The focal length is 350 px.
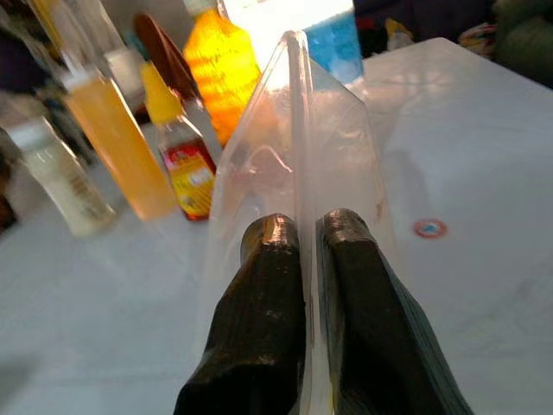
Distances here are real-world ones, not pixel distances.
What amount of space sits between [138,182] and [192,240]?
0.098 m

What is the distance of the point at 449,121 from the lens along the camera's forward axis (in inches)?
15.20

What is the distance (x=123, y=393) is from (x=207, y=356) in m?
0.199

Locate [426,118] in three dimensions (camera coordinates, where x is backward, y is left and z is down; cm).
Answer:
(-41.2, -18.0, -9.9)

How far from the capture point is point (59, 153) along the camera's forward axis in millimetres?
384

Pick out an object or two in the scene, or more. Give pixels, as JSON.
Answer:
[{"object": "tray", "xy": [298, 148]}]

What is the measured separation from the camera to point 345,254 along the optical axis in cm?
7.1

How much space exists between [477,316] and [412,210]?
102 millimetres

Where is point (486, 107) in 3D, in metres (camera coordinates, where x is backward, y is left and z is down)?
(-0.387, -0.236, -0.106)

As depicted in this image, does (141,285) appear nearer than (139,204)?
Yes

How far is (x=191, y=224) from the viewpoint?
0.384m

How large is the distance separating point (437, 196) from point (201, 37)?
0.235 m

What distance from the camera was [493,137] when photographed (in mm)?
326

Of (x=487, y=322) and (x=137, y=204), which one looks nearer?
(x=487, y=322)

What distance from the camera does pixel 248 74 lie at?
30.5 cm

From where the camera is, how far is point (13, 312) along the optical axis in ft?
1.151

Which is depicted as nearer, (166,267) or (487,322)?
(487,322)

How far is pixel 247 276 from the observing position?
66mm
